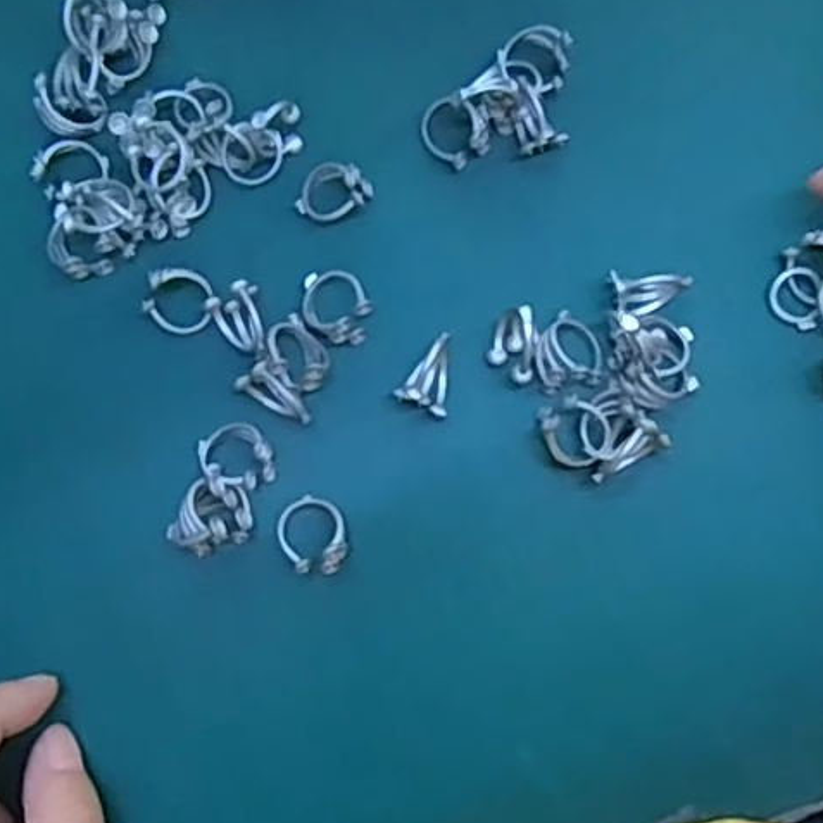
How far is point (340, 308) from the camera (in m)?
0.31
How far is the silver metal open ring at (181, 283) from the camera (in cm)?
30.9
